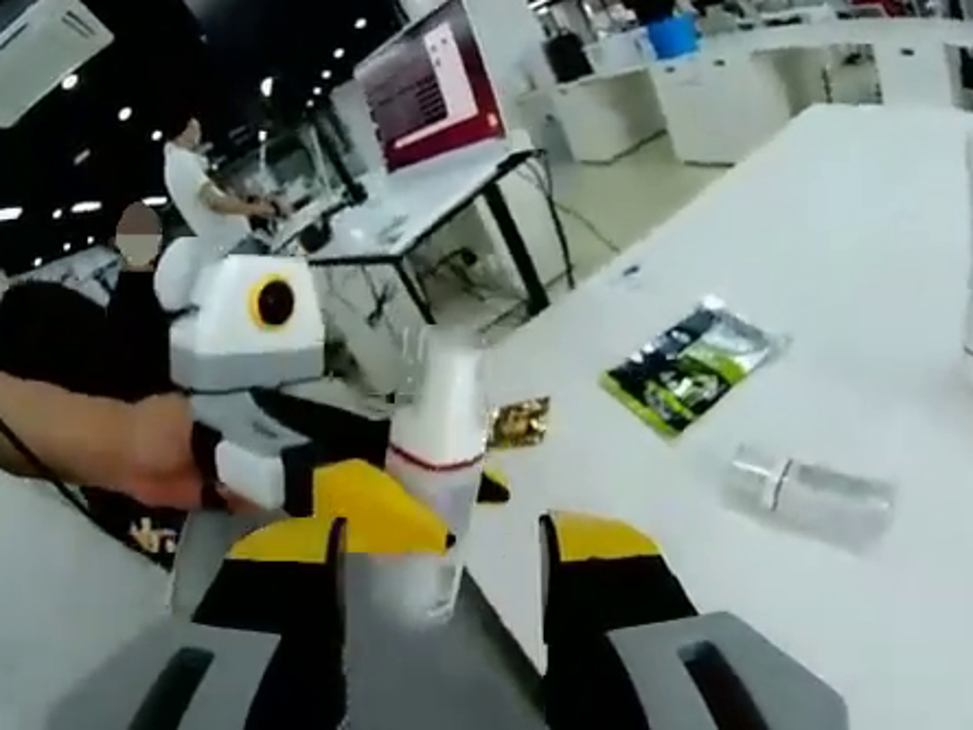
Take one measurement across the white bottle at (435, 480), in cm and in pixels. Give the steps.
Physical span ≈ 3.1 cm
Endpoints: (388, 473), (479, 488)
Span in the image = √((479 - 388)² + (488 - 473)²) = 92 px
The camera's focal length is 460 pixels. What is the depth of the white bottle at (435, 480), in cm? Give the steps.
Distance = focal length · physical span / span in the image = 460 · 3.1 / 92 = 15.5 cm
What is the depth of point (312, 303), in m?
0.232
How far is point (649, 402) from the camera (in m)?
0.368
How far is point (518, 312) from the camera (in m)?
2.129
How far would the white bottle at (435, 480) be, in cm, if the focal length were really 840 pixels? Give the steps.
Distance = focal length · physical span / span in the image = 840 · 3.1 / 92 = 28.3 cm
